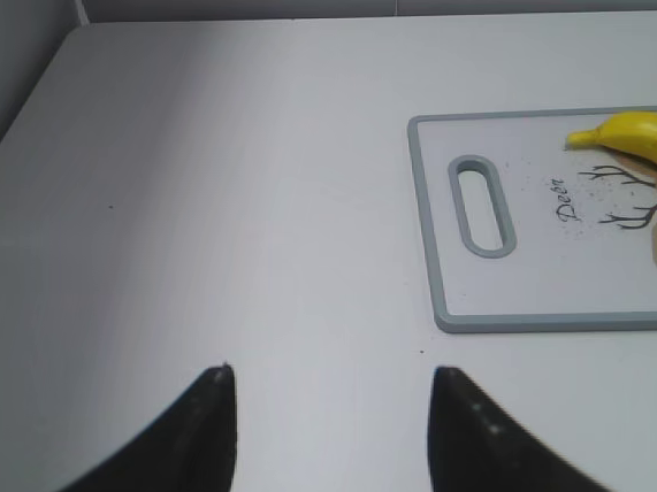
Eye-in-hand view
How much more must the gripper move forward for its fingers to be level with the board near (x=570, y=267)? Answer in a sentence.
Moving straight along its axis, the tool tip reaches the level of the board after 280 mm.
Distance from the jaw tips to the banana along the approach axis? Answer in a sentence.
Moving straight along its axis, the tool tip reaches the level of the banana after 354 mm.
Across and up/down, how far is the banana from where the TCP is pointing? Answer in a sentence.
You point straight at the banana after moving 258 mm right and 6 mm up.
